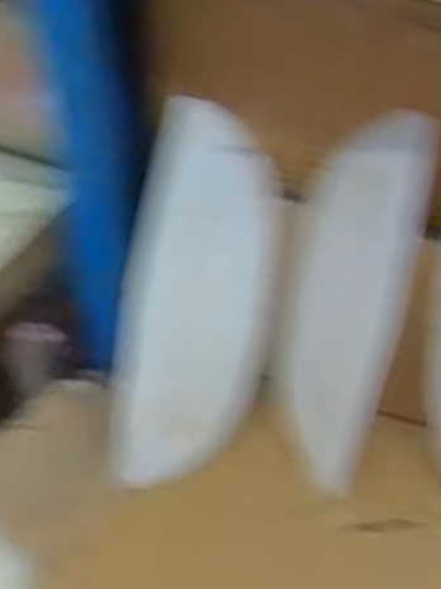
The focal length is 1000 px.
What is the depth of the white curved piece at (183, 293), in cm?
57.9
